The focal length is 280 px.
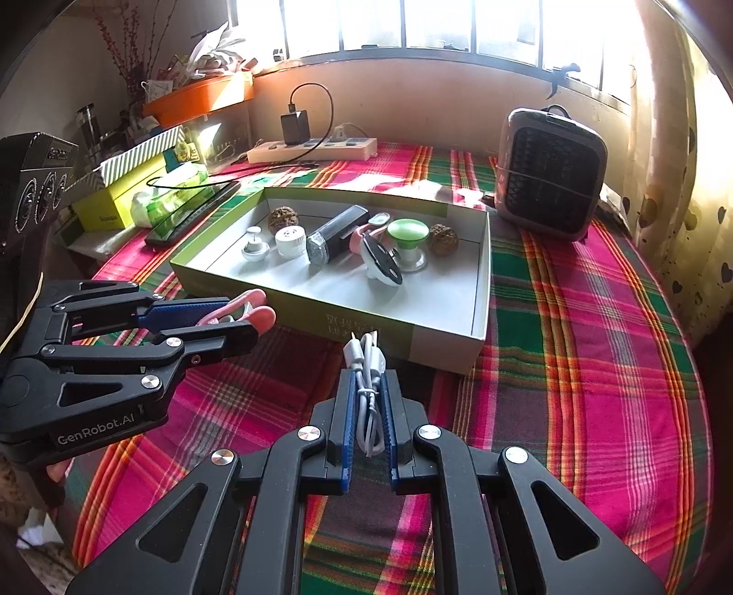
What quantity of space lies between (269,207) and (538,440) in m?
0.337

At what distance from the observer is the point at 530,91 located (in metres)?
0.351

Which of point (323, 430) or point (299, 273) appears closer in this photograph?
point (323, 430)

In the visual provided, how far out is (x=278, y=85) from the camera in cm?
49.7

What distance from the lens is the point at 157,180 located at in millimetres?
332

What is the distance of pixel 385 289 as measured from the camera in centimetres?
21.1

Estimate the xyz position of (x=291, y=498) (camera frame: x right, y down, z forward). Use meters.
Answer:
(-0.017, 0.046, 0.055)

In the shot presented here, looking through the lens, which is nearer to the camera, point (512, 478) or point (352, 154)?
point (512, 478)

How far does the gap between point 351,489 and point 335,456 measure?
0.217 ft

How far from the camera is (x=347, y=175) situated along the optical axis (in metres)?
0.376

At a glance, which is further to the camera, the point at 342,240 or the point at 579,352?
the point at 342,240

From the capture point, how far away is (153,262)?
26.9 cm

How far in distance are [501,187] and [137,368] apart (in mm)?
330

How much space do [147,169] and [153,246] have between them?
0.769ft

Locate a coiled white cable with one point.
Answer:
(367, 380)

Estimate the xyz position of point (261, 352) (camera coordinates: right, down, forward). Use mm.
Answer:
(-69, 30, 179)

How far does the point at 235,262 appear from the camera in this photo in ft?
0.803

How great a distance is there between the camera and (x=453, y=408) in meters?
0.146

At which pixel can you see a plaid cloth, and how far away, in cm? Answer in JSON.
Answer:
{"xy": [596, 366], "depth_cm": 15.1}
